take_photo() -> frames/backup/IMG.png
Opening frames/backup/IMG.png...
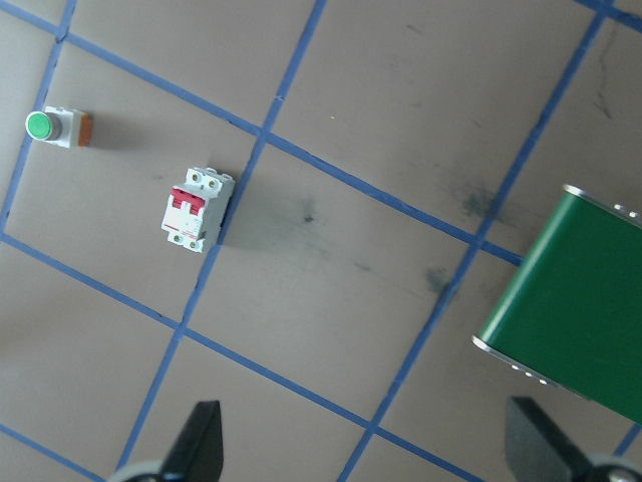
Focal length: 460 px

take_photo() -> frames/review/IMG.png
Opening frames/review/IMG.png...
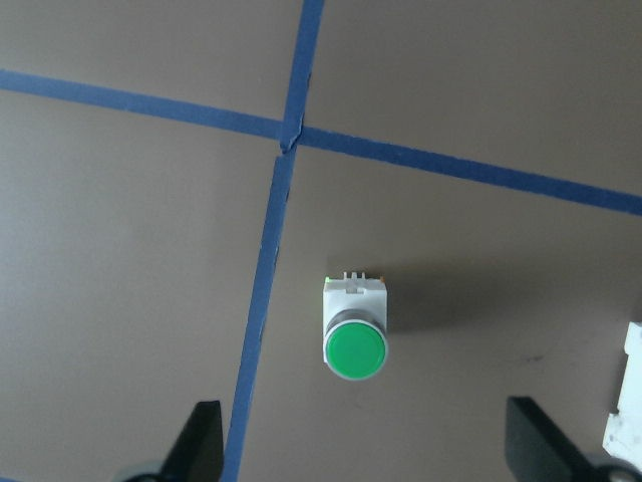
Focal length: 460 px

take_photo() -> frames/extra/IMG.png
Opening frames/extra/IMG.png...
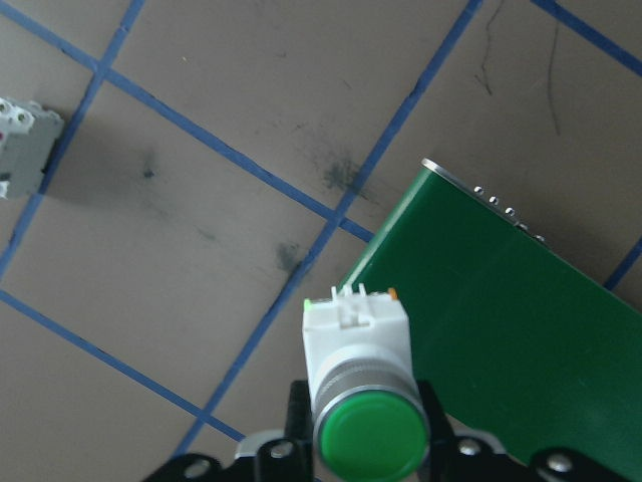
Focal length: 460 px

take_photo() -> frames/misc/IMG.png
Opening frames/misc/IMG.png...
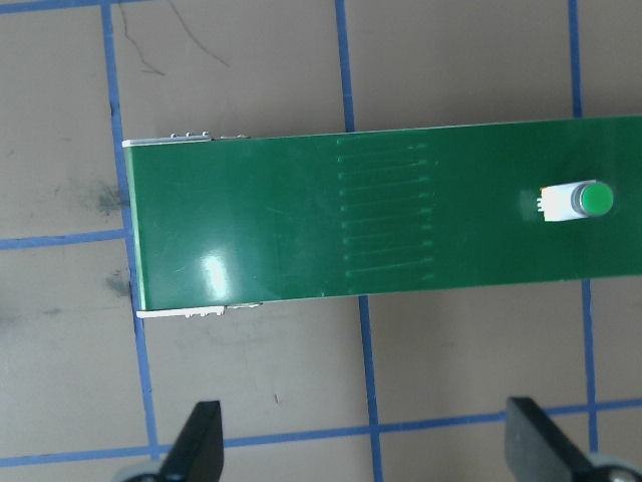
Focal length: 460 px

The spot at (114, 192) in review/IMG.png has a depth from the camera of 25.0 cm.
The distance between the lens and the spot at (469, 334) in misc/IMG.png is 50.1 cm.
